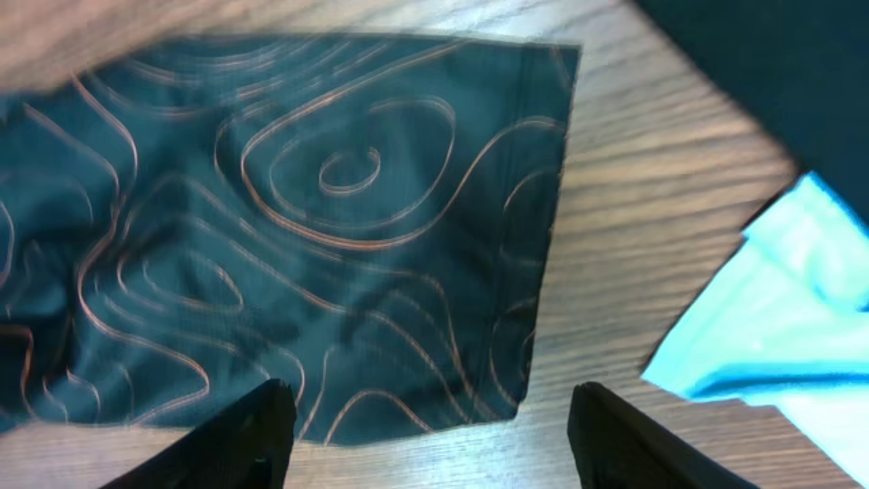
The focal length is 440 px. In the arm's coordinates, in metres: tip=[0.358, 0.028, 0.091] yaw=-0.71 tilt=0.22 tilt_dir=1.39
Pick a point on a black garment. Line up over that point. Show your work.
Black garment: at (279, 194)
Spot straight below the gripper: (457, 268)
Offset right in the image: about -0.080 m
Offset up in the image: about 0.030 m
Image right, in the arm's axes = (cos(yaw), sin(yaw)) = (cos(-0.71), sin(-0.71)) = (0.758, -0.652)
Image up, in the arm's axes = (-sin(yaw), cos(yaw)) = (0.652, 0.758)
Move = offset right * image right + offset up * image up = -0.080 * (0.758, -0.652) + 0.030 * (0.652, 0.758) = (-0.041, 0.075) m
Goal = tip + move = (0.358, 0.028) + (-0.041, 0.075) = (0.317, 0.103) m
Distance to move = sqrt((-0.041)^2 + 0.075^2) = 0.085 m
Lined up before moving (within 0.02 m)? 0.085 >= 0.02, so no
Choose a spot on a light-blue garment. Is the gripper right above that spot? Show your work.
Light-blue garment: at (765, 345)
Spot straight below the gripper: (457, 268)
Offset right in the image: about 0.128 m
Offset up in the image: about -0.027 m
Image right, in the arm's axes = (cos(yaw), sin(yaw)) = (cos(-0.71), sin(-0.71)) = (0.758, -0.652)
Image up, in the arm's axes = (-sin(yaw), cos(yaw)) = (0.652, 0.758)
Move = offset right * image right + offset up * image up = 0.128 * (0.758, -0.652) + (-0.027) * (0.652, 0.758) = (0.079, -0.104) m
Goal = tip + move = (0.358, 0.028) + (0.079, -0.104) = (0.437, -0.076) m
Distance to move = sqrt(0.079^2 + (-0.104)^2) = 0.131 m
Lined up (within 0.02 m)? 0.131 >= 0.02, so no
